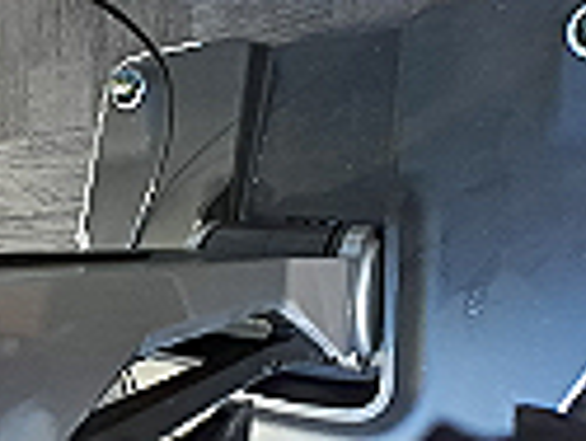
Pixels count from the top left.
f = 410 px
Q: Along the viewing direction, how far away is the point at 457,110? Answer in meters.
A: 0.395
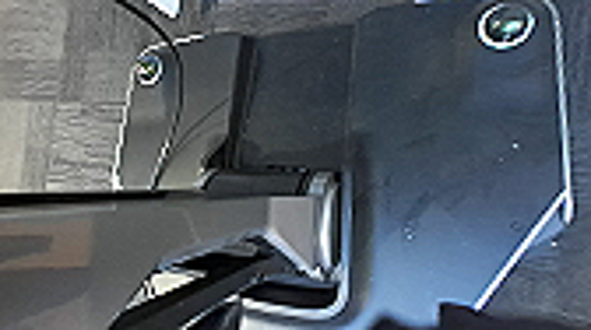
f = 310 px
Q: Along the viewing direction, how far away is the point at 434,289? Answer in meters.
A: 0.345
